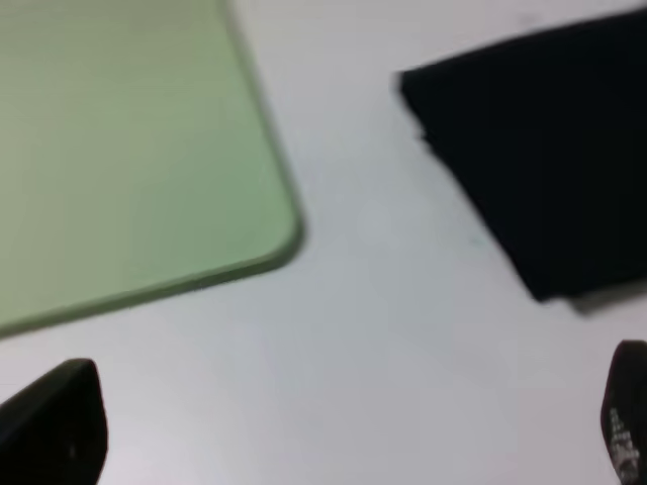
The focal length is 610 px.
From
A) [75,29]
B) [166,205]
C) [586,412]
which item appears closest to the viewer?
[586,412]

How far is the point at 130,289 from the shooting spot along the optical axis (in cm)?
40.9

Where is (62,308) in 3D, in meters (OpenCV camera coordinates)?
(-0.169, 0.045, 0.402)

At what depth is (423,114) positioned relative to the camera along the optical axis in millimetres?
462

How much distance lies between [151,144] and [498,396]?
31.0 cm

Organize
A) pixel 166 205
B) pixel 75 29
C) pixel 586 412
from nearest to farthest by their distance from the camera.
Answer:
pixel 586 412 → pixel 166 205 → pixel 75 29

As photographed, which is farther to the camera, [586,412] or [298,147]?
[298,147]

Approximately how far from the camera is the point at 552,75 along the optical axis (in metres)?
0.469

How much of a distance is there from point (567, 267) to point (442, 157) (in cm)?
11.8

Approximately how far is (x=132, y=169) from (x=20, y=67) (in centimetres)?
16.3

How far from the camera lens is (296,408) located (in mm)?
365

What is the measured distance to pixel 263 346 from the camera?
387 millimetres

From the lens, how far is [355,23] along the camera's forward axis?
543 mm

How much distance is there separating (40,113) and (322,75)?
0.231 meters

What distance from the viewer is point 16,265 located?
16.79 inches

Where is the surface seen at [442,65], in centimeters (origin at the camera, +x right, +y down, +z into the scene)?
(9.3, -13.6, 48.4)

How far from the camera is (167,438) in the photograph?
1.183ft

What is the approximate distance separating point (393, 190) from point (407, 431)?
17.2cm

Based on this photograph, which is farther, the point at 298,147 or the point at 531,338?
the point at 298,147

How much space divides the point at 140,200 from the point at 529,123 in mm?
288

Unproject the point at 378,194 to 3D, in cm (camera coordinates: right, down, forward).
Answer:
(4.0, -3.2, 44.4)

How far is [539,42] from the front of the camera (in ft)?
1.601

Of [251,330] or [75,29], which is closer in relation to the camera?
[251,330]
